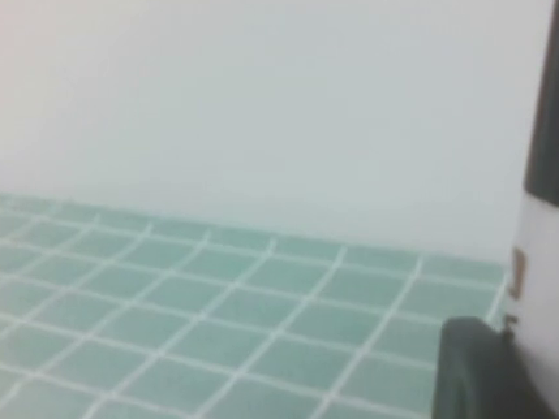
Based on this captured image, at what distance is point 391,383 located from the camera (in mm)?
388

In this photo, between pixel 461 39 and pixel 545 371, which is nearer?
pixel 545 371

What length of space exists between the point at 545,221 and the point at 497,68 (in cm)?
37.0

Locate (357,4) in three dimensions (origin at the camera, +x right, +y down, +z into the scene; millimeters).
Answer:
(46, -121, 473)

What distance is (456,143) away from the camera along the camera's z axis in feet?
1.588

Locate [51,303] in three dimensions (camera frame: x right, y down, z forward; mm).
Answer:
(-145, 60, 494)

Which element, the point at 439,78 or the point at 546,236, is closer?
the point at 546,236

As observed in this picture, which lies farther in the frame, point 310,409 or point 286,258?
point 286,258

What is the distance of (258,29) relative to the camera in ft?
1.653

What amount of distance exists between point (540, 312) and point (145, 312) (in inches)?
15.10

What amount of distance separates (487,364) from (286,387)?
0.989 ft

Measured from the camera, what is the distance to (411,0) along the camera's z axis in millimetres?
460

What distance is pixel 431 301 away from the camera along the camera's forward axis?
46.3 cm

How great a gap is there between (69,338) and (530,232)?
382mm

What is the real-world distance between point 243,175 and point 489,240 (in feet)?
0.560

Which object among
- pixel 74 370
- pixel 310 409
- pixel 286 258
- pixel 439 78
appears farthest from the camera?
pixel 286 258

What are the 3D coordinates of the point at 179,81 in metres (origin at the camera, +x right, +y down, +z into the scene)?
(-0.069, -0.089, 0.543)

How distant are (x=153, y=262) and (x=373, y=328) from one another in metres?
0.174

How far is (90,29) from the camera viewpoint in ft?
1.825

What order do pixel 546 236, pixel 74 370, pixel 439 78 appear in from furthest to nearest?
pixel 439 78 > pixel 74 370 > pixel 546 236

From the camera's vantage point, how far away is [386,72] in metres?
0.483

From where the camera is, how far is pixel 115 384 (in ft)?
1.320

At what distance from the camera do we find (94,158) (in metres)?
0.603
